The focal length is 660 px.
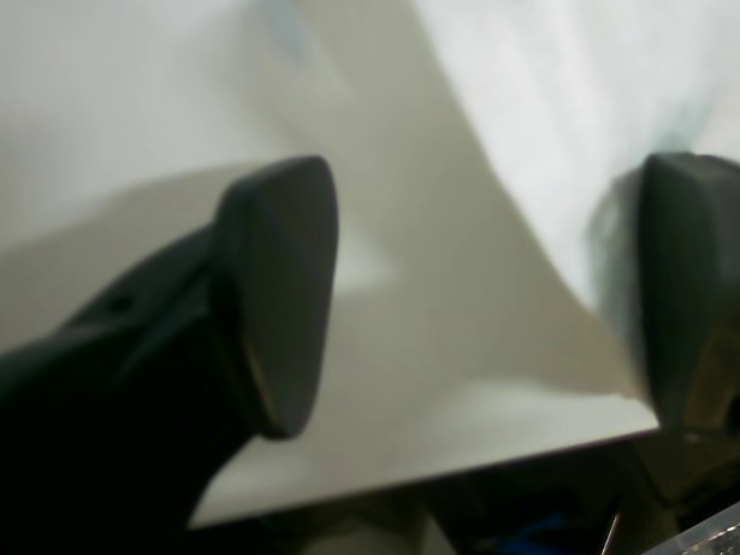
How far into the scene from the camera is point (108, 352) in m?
0.077

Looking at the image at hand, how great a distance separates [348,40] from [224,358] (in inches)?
2.43

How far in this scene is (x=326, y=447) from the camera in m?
0.184

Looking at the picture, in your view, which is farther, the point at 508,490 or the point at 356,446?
the point at 508,490

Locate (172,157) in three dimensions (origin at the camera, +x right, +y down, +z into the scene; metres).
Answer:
(-0.040, -0.025, 0.146)

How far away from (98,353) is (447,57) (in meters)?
0.074

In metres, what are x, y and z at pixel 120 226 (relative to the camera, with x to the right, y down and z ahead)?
(-0.055, -0.012, 0.164)

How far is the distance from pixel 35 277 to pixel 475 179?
0.392 feet

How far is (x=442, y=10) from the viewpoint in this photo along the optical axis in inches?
4.35

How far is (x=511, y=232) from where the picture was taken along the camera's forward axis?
0.128 meters

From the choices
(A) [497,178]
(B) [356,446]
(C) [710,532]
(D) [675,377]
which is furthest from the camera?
(C) [710,532]

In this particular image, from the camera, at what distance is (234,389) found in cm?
9.2

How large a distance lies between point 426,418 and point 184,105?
0.090 m

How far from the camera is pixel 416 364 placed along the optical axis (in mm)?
156

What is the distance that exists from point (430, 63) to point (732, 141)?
59 millimetres

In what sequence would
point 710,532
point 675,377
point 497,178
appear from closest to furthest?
point 675,377
point 497,178
point 710,532

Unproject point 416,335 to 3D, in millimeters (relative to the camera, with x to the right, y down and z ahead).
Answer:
(11, 13, 151)

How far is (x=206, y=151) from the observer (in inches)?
5.61

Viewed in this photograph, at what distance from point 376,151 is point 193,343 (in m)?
0.059

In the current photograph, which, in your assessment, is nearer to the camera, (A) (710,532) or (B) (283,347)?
(B) (283,347)

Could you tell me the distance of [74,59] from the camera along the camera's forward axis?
0.457 feet

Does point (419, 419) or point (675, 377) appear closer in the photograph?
point (675, 377)

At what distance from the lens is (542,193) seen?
121mm
